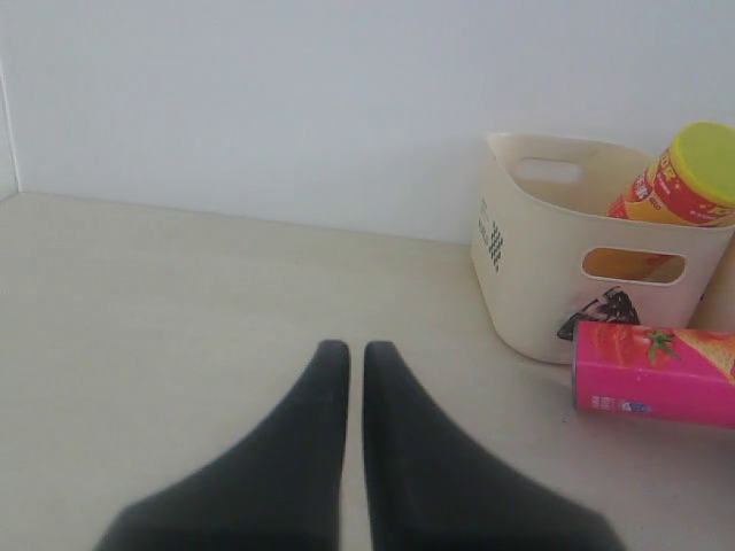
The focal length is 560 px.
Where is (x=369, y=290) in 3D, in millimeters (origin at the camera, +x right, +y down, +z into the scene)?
(4, 39, 538)

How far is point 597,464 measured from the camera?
364mm

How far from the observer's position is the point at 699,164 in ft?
1.193

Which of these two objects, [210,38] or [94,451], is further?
[210,38]

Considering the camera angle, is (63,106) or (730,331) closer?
(730,331)

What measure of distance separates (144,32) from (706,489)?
0.599m

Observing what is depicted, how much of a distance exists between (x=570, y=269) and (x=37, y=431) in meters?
0.352

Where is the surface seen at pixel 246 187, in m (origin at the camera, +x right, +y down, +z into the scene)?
(-0.134, -0.070, 0.638)

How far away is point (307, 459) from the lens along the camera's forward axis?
0.229 ft

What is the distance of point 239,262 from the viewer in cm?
56.3

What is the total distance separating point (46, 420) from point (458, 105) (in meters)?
0.446

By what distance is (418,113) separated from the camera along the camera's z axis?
0.583 metres

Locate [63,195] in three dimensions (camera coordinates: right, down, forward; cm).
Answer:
(-34.7, -6.2, 65.8)

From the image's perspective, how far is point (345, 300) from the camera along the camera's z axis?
1.701 feet

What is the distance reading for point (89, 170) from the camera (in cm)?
64.1

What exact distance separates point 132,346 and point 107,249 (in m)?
0.167

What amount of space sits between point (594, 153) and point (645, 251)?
247mm

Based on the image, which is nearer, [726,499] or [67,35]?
[726,499]

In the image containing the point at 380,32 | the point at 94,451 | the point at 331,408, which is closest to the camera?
the point at 331,408

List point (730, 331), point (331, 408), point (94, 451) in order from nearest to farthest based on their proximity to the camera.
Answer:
point (331, 408)
point (94, 451)
point (730, 331)

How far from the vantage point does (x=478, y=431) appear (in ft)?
1.252

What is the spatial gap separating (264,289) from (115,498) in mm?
235

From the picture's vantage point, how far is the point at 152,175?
25.11 inches
